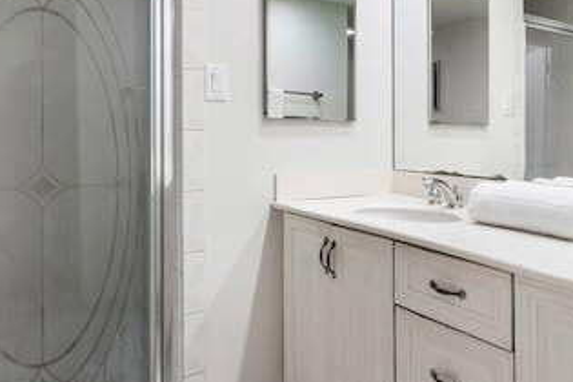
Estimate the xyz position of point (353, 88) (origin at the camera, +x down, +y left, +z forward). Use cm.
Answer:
(-42, -28, 210)

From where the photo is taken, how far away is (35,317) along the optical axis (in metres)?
1.83

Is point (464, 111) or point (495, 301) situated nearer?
point (495, 301)

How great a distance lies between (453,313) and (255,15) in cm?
124

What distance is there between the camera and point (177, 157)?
1.85m

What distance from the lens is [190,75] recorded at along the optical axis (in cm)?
180

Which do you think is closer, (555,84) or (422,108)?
(555,84)

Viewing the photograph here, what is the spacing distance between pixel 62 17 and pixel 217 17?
0.47 meters

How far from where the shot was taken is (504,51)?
185cm

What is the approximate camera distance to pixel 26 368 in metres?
1.84

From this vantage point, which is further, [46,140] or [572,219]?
[46,140]

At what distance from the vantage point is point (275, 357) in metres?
2.07

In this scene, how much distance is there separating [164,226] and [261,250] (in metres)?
0.35

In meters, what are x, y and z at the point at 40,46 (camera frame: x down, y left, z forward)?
(-0.45, 0.73, 1.73)

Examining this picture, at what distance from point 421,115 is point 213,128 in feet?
2.85

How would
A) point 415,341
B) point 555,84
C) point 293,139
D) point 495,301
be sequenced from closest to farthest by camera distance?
1. point 495,301
2. point 415,341
3. point 555,84
4. point 293,139

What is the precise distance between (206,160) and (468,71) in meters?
1.07

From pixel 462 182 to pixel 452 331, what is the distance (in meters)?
0.84

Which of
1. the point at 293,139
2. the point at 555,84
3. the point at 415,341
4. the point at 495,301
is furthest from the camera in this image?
the point at 293,139

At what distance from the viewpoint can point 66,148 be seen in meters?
1.80

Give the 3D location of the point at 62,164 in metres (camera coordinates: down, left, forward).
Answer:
(-0.09, 0.68, 1.80)

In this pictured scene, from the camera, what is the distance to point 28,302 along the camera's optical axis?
181 cm

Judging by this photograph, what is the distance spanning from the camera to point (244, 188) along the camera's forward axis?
1943mm
